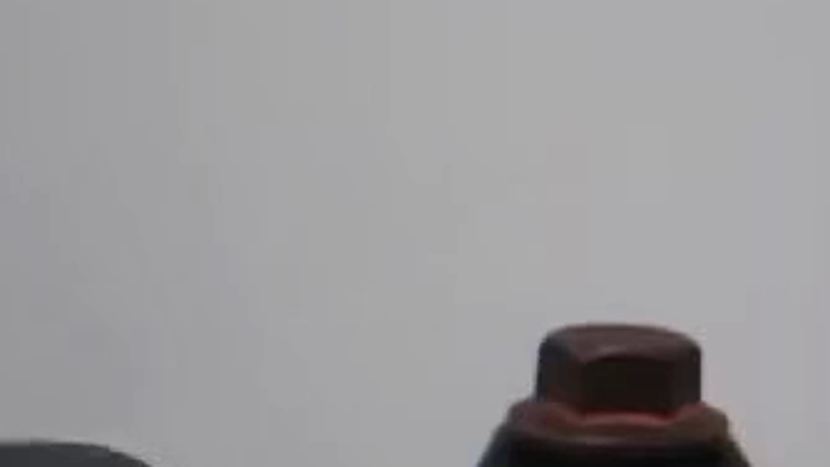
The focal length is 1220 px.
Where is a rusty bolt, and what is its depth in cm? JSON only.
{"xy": [617, 373], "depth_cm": 10.4}
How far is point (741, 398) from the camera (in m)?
0.717
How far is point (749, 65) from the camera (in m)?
0.694
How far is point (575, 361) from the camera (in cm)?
10.5
